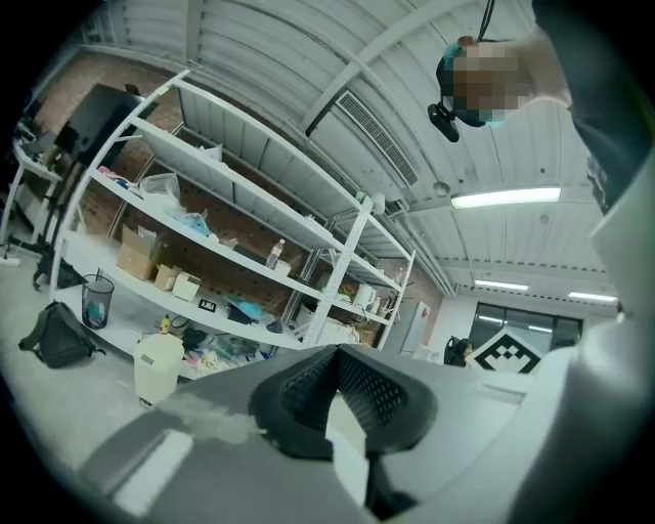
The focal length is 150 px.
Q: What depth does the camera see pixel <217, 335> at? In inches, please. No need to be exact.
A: About 42 inches from the camera.
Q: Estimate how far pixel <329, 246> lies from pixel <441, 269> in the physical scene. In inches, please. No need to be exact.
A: The distance is about 114 inches.
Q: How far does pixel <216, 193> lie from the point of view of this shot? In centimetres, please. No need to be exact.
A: The camera is 111 centimetres from pixel <216, 193>.
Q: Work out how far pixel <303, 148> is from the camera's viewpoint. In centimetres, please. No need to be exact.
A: It's roughly 158 centimetres from the lens.
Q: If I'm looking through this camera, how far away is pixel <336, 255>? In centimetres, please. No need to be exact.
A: Close to 141 centimetres.
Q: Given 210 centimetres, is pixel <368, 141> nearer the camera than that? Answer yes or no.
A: Yes.
